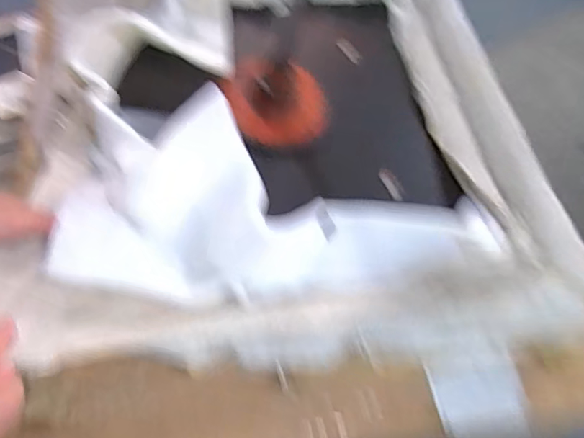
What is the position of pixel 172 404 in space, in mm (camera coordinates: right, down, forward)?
(-126, 190, 511)

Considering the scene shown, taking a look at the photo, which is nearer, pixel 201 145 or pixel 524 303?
pixel 201 145

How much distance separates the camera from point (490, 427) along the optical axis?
0.57m

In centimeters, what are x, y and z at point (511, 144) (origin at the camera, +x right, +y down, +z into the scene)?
(26.9, -9.6, 63.7)

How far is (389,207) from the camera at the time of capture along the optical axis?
0.54 meters

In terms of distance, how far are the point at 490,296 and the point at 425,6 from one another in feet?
1.54

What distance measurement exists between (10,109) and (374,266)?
1344mm

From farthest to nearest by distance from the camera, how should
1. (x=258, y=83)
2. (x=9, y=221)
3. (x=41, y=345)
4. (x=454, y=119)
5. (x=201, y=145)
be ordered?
(x=454, y=119)
(x=258, y=83)
(x=201, y=145)
(x=9, y=221)
(x=41, y=345)

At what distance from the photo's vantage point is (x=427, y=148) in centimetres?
67.3

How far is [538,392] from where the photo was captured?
1.970 feet

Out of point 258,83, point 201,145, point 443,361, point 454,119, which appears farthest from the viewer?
point 454,119

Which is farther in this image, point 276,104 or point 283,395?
point 276,104

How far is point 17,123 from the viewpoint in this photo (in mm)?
1381

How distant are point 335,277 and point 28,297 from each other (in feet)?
0.94

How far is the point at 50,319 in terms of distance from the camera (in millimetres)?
371

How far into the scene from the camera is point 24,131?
4.550 feet

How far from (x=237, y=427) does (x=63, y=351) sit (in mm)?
223

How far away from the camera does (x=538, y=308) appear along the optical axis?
0.54m

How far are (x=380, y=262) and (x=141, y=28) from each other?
0.40 meters

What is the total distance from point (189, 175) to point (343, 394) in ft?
0.93

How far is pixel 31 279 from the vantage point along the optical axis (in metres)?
0.39

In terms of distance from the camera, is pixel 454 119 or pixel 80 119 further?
pixel 454 119

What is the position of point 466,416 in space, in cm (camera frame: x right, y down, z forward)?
(18.1, 20.5, 56.3)
